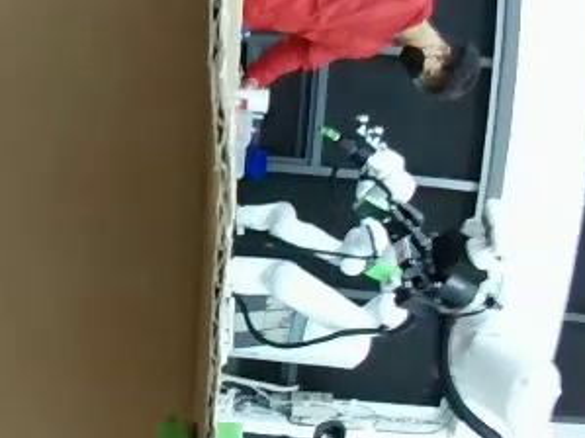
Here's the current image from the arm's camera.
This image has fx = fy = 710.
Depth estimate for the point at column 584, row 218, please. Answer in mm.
4815 millimeters.
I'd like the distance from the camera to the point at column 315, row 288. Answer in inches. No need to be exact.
86 inches.
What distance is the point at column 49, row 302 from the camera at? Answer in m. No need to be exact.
0.22 meters.
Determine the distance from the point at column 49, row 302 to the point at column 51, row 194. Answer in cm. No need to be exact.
3 centimeters.
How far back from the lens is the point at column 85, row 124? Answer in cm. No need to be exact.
21 centimeters.
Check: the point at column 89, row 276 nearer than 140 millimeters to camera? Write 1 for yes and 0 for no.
0
